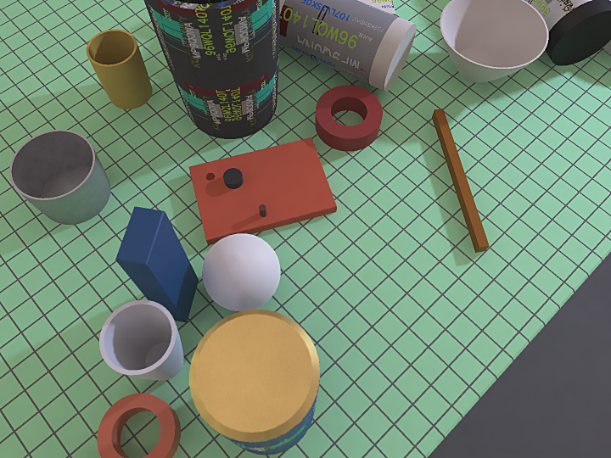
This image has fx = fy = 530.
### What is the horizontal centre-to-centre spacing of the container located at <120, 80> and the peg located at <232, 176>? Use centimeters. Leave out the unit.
14.5

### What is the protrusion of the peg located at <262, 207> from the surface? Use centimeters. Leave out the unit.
1.1

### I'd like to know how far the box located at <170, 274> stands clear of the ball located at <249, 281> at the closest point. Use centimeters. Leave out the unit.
0.8

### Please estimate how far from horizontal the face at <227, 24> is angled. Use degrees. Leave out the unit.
89

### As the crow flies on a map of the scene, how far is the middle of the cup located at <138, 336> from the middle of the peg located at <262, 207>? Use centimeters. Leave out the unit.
13.5

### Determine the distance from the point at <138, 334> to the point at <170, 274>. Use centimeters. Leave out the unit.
5.7

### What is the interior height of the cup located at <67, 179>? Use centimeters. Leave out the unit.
4.5

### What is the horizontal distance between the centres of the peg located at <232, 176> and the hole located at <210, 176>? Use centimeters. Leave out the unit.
2.0

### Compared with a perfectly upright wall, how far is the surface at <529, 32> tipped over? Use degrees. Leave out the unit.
28

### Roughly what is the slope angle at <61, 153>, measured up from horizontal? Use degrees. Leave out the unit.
86

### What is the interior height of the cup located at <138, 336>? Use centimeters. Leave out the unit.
6.5

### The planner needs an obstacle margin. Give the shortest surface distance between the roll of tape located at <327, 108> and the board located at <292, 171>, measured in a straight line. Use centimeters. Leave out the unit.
0.9

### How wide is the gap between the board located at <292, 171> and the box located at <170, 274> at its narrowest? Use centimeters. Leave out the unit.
3.0

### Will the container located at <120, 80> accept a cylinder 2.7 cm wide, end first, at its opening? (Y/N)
Y

